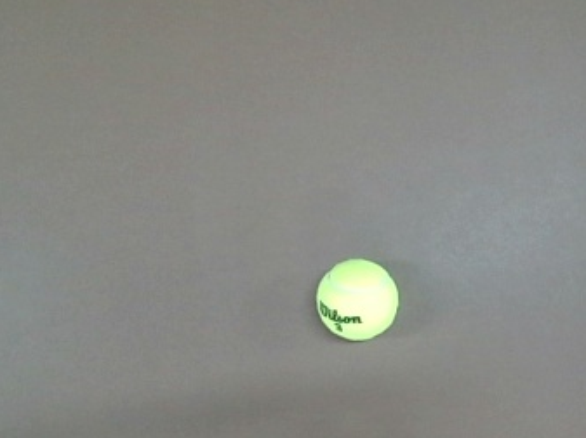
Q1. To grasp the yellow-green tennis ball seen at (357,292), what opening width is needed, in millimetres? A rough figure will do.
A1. 65 millimetres

